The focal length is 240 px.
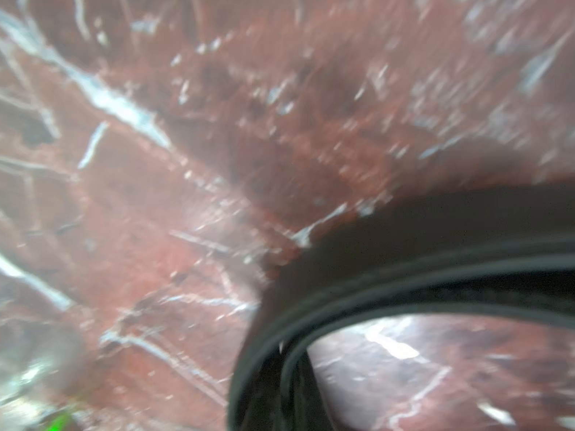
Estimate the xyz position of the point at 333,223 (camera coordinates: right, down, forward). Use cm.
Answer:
(1.5, 0.2, 8.1)

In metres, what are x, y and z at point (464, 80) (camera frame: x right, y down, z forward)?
(0.044, -0.031, 0.061)

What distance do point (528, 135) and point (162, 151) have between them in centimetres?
10.5

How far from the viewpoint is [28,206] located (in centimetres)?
10.1

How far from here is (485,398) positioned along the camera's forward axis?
0.099m

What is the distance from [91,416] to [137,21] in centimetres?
22.0

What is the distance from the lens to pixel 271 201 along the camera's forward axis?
82mm

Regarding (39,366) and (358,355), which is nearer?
(358,355)

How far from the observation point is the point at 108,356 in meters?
0.133

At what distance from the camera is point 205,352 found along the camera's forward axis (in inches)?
4.63

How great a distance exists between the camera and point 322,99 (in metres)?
0.068

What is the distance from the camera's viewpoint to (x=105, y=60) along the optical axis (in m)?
0.073

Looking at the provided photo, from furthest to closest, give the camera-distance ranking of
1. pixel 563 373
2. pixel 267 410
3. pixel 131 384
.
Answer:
1. pixel 131 384
2. pixel 563 373
3. pixel 267 410

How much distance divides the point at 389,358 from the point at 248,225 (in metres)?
0.076

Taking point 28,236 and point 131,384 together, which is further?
point 131,384

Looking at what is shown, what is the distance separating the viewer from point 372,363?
10.2 centimetres

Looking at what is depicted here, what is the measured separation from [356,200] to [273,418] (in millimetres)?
60

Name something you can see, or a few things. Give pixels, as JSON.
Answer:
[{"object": "part-coiled belt", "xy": [352, 254]}]
